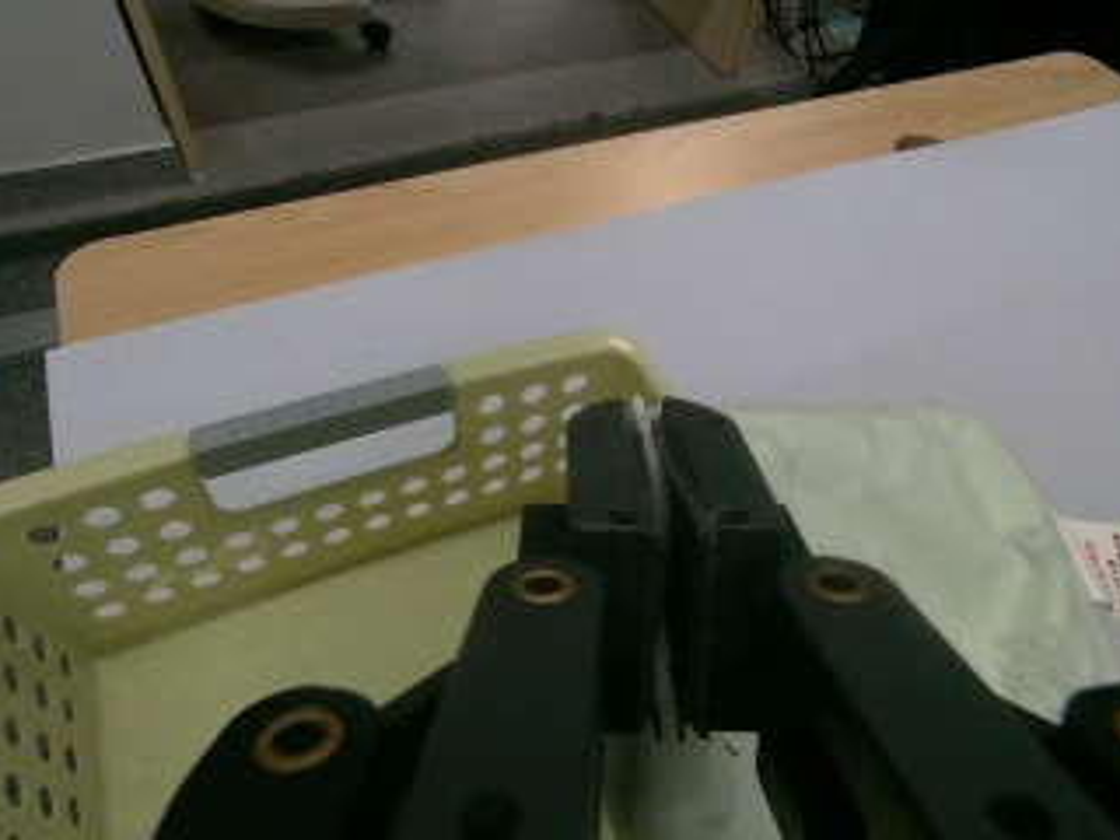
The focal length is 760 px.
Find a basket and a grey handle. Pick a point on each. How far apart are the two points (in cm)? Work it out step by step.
Basket: at (131, 603), depth ≈ 24.9 cm
Grey handle: at (274, 432), depth ≈ 22.5 cm
Offset in the image plane ≈ 8.1 cm
Depth offset = 24.9 - 22.5 = 2.4 cm
Total distance = √(offset in the image plane² + depth offset²) = √(8.1² + 2.4²) = 8.4 cm
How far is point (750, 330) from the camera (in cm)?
38.3
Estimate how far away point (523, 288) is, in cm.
38.6
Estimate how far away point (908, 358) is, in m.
0.38
